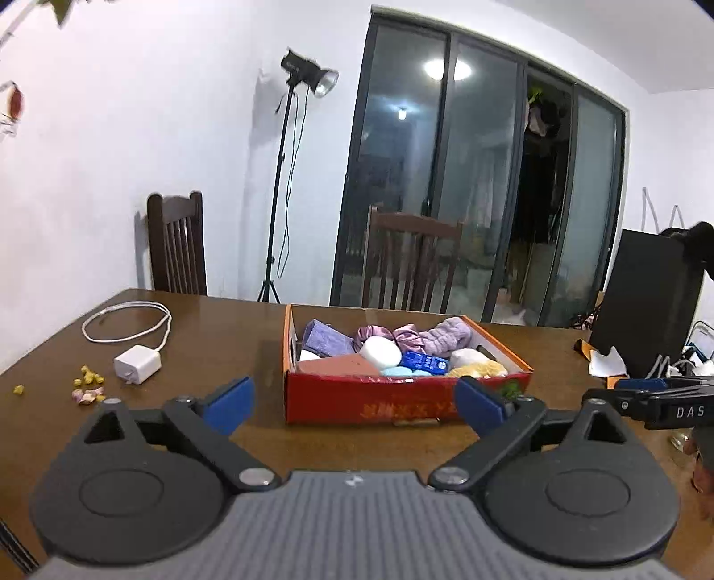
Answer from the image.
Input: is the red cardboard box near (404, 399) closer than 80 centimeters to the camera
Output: Yes.
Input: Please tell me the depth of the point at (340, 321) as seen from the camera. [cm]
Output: 57
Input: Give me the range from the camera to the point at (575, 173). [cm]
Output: 204
